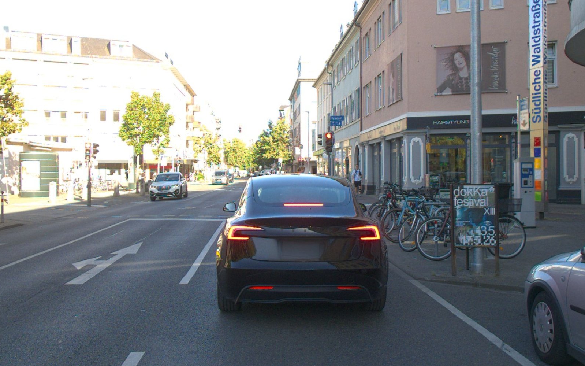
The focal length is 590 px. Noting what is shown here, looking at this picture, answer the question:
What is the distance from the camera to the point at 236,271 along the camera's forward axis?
19.0 feet

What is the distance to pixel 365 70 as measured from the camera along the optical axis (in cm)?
3846

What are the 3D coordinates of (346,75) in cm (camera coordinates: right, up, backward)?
(425, 806, -4656)

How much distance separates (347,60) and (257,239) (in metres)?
40.9

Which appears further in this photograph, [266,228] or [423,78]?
[423,78]

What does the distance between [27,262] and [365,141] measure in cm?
2926

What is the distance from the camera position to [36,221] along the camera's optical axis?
20.1 m

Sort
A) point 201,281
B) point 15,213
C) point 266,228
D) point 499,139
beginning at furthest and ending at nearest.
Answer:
point 499,139 > point 15,213 > point 201,281 > point 266,228

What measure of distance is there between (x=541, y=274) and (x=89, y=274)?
20.6ft

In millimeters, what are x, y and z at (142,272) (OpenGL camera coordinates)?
(-2283, -1295, -9009)

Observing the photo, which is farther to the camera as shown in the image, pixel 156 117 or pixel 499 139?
pixel 156 117

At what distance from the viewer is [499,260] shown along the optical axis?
990cm

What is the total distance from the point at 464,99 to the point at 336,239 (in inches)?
890

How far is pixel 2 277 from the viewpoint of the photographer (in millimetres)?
8857

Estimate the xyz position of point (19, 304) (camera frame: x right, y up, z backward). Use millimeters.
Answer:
(-3157, -1340, -6812)

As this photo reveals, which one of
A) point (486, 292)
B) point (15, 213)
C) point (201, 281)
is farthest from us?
point (15, 213)

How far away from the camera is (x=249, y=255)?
5.66 m

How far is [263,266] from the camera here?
5.74 meters

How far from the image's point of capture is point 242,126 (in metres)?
64.5

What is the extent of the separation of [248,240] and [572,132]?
2320 centimetres

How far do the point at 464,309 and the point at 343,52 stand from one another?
42.9 meters

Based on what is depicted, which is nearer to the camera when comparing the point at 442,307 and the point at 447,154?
the point at 442,307

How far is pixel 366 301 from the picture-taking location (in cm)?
578
